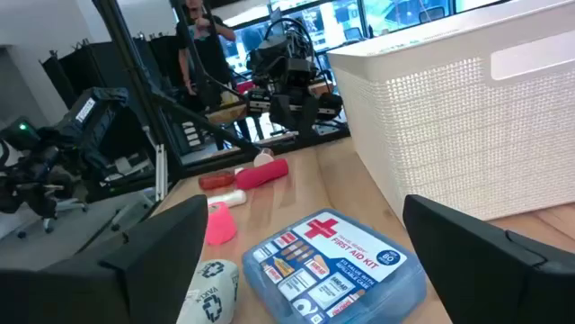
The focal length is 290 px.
> In image terms, is the white perforated basket near column 455, row 85 left of the end effector?
No
> Distance from the jaw tips to the white perforated basket near column 455, row 85 along the approach axis (millimeters)?
182
> Do the fingers need to come up or go down in the wrist cam's view to aim at the white perforated basket near column 455, row 85?
up
